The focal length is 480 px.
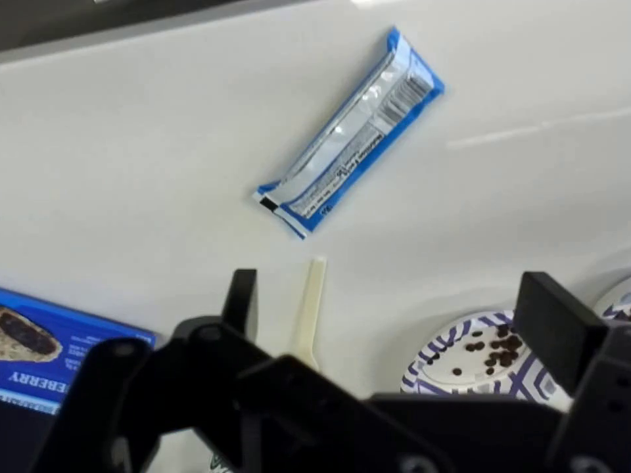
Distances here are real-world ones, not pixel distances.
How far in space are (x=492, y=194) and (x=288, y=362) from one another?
289mm

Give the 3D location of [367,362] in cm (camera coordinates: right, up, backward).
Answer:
(4.6, -11.4, -43.7)

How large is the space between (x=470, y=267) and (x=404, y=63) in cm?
18.1

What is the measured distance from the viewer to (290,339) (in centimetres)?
40.8

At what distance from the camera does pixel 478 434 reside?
3.45 inches

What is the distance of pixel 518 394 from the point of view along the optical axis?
1.432 feet

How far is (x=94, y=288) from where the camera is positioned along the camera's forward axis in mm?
353

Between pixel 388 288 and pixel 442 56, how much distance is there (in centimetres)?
17.9

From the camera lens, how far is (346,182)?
31.1 centimetres

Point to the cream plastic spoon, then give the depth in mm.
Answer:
(310, 309), 390 mm

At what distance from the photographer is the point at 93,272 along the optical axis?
13.58 inches

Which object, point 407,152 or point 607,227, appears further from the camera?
point 607,227

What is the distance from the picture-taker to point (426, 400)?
0.097 meters

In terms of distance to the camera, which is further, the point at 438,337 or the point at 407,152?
the point at 438,337

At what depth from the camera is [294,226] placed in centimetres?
33.8

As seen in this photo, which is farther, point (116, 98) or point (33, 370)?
point (33, 370)

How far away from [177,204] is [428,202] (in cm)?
17.5

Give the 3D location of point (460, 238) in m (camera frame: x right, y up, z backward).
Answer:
(0.109, -0.001, -0.368)
